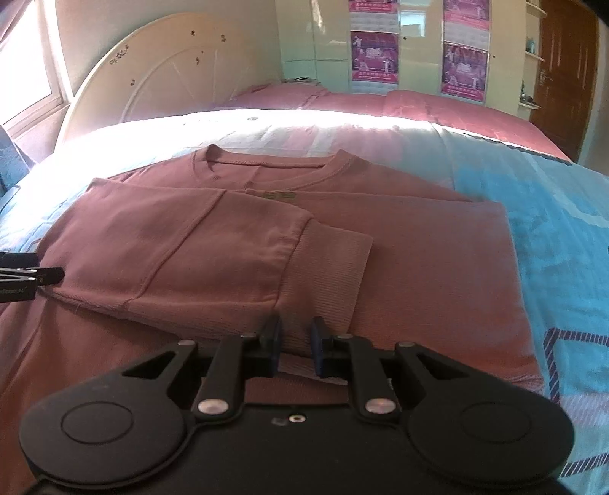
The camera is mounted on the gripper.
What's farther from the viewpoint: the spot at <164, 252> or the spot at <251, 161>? The spot at <251, 161>.
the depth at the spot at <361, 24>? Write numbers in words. One thousand seven hundred twelve millimetres.
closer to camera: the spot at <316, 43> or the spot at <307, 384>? The spot at <307, 384>.
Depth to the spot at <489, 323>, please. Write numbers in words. One hundred sixty-four millimetres.
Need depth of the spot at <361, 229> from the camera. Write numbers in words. Two hundred forty-one millimetres.
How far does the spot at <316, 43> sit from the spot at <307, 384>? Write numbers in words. Two thousand six hundred ninety-eight millimetres.
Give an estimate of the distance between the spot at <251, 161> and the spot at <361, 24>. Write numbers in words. Two thousand three hundred eighty-three millimetres.
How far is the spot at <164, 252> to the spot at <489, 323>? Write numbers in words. Two hundred sixty-three millimetres.
